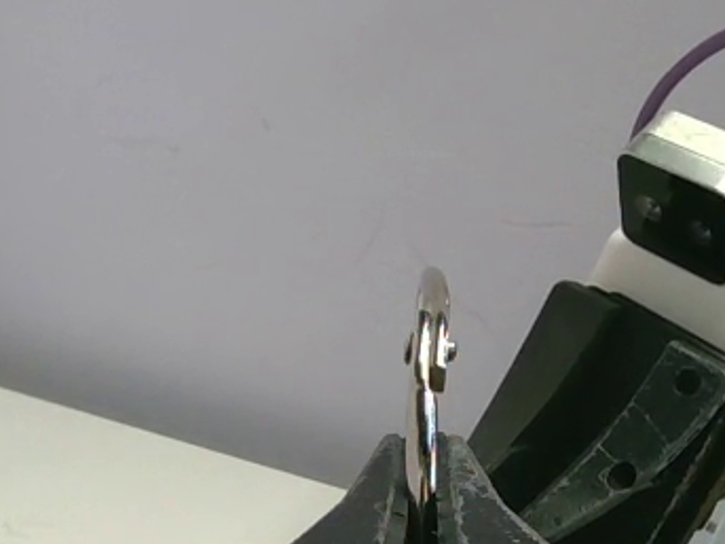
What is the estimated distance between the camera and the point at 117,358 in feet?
2.983

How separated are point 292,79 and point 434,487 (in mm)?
687

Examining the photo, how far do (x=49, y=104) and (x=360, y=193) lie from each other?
32.0 centimetres

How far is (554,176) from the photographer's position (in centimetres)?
72.4

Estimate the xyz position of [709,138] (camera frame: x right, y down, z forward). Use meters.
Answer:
(0.103, -0.040, 0.243)

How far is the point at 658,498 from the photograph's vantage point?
0.235 m

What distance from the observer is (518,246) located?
0.751 m

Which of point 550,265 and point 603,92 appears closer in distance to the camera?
point 603,92

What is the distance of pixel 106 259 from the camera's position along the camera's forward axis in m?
0.877

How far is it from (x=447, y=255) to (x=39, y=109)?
1.393 ft

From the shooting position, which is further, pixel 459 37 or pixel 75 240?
pixel 75 240

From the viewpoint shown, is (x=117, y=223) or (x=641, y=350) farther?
(x=117, y=223)

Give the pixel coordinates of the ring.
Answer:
(430, 354)

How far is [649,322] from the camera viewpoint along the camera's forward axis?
0.248 metres

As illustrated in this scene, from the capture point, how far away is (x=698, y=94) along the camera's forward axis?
676mm

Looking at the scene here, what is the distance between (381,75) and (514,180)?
0.486 feet

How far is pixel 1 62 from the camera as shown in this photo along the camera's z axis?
84.7 centimetres

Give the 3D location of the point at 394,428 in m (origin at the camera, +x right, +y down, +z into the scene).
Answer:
(0.033, 0.161, 0.840)
